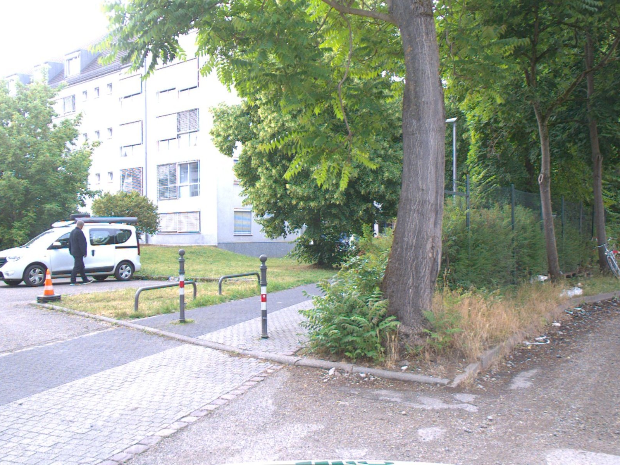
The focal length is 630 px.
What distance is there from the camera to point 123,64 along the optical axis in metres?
8.02

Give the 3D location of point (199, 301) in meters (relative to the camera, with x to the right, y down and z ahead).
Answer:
(-2.10, 1.25, 11.92)

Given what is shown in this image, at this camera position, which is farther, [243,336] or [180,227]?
[180,227]

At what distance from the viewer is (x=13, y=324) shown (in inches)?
388

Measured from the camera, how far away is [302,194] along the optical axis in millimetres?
21756

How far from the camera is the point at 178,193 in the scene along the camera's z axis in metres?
40.6

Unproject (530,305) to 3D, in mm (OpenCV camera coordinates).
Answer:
(3291, 1041, 9348)

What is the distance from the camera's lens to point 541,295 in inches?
409

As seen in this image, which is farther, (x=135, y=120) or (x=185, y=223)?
(x=135, y=120)

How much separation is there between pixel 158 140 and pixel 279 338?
117 ft

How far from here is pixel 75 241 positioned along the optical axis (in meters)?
17.8

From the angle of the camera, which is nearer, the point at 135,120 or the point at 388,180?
the point at 388,180

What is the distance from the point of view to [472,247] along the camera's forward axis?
9.58 metres

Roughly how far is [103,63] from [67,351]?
351 cm

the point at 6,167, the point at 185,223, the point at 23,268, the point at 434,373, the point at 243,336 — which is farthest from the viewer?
the point at 185,223

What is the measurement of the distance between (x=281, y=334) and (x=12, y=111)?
2587 centimetres

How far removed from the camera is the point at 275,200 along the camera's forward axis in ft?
73.4

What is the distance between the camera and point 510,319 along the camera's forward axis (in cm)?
778

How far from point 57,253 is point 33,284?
1.10 metres

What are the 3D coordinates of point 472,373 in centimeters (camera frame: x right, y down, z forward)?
(158, 130, 609)

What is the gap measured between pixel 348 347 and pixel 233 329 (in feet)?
9.03

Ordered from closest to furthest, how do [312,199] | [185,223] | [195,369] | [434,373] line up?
[434,373], [195,369], [312,199], [185,223]

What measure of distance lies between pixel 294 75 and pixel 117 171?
132ft
